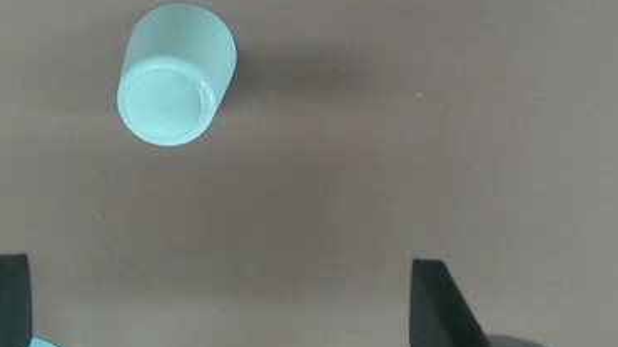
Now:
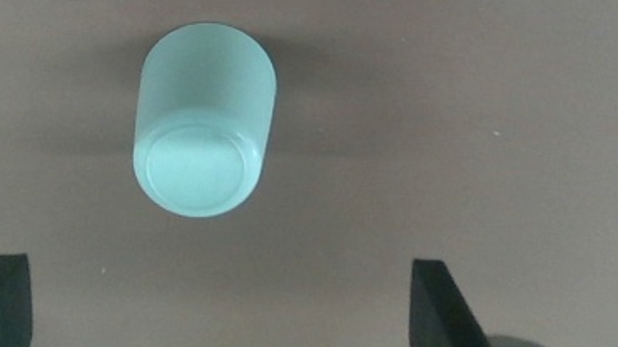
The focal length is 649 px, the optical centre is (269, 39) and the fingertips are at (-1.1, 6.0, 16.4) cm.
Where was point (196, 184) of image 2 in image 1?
[165, 114]
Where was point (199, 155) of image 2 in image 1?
[167, 92]
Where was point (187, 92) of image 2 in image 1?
[160, 45]
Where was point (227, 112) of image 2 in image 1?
[192, 62]
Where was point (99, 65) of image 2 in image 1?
[93, 37]
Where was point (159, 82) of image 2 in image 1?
[139, 43]
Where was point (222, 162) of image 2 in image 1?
[186, 98]
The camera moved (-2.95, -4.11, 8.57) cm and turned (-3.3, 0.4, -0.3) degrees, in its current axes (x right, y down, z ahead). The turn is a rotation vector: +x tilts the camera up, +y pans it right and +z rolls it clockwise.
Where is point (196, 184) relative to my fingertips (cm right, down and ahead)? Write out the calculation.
In image 1: (165, 114)
Lens distortion: small
Without the rotation = (165, 114) rotated by (3.3, -0.4, 0.3) degrees = (161, 76)
Disparity in y = 76 - 184 = -108 px
Pixels from centre = 76 - 39 = 37 px
Depth = (focal length * move down - pixels from centre * move ahead) / disparity = (649 * (-4.11) - 37 * 8.57) / (-108) = (-2667.39 - 317.09) / (-108) = -2984.48 / (-108) = 27.6 cm
Right of the camera = (x - centre x) * depth / focal length = (196 - 269) * 27.6 / 649 = -3.1 cm
Down from the camera = (y - centre y) * depth / focal length = (184 - 39) * 27.6 / 649 = 6.2 cm
From the fingertips = (right, down, depth) - fingertips = (-3.1, 6.2, 27.6) - (-1.1, 6.0, 16.4) = (-2.0, 0.2, 11.2) cm
Between the fingers? no
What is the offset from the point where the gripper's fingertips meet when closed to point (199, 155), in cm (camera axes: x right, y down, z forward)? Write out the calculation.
In image 1: (167, 92)
Lens distortion: small
Without the rotation = (167, 92) rotated by (3.3, -0.4, 0.3) degrees = (162, 54)
Disparity in y = 54 - 155 = -101 px
Pixels from centre = 54 - 39 = 15 px
Depth = (focal length * move down - pixels from centre * move ahead) / disparity = (649 * (-4.11) - 15 * 8.57) / (-101) = (-2667.39 - 128.55) / (-101) = -2795.94 / (-101) = 27.7 cm
Right of the camera = (x - centre x) * depth / focal length = (199 - 269) * 27.7 / 649 = -3.0 cm
Down from the camera = (y - centre y) * depth / focal length = (155 - 39) * 27.7 / 649 = 5.0 cm
From the fingertips = (right, down, depth) - fingertips = (-3.0, 5.0, 27.7) - (-1.1, 6.0, 16.4) = (-1.9, -1.0, 11.3) cm
Between the fingers? no
